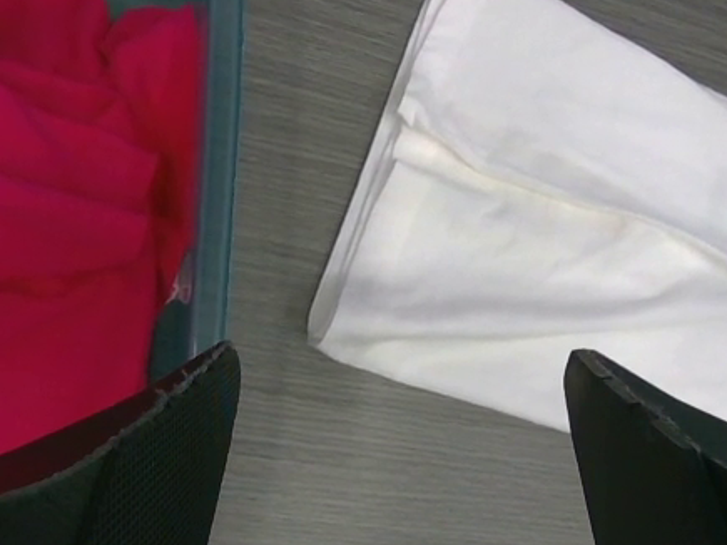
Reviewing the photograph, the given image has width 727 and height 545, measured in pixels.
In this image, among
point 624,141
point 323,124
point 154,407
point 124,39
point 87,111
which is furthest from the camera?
point 624,141

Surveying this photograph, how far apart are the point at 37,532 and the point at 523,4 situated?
1.153 ft

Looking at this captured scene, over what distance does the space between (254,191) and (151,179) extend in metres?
0.061

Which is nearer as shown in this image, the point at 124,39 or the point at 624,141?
the point at 124,39

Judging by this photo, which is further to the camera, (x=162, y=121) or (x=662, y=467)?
(x=162, y=121)

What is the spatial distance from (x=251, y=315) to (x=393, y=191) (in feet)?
0.300

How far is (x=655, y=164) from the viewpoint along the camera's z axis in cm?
36.1

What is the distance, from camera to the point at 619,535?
108mm

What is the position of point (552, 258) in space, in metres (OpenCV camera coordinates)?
(0.102, -0.008, 0.347)

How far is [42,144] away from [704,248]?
0.325m

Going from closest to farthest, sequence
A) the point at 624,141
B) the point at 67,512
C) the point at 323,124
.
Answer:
1. the point at 67,512
2. the point at 323,124
3. the point at 624,141

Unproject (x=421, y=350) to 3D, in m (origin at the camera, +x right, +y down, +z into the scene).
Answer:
(0.029, 0.038, 0.321)

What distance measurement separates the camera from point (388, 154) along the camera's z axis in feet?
1.107

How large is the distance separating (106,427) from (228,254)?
152 mm

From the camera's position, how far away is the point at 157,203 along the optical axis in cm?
27.9

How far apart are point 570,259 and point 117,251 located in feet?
0.739

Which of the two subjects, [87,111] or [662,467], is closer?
[662,467]

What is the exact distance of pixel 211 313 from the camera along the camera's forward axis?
0.244 metres

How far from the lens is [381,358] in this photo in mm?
312

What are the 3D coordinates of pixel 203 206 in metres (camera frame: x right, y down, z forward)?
(-0.059, -0.024, 0.248)

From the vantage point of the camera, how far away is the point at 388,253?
1.058 ft

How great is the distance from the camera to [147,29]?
289 millimetres

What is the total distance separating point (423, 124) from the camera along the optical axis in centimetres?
32.7
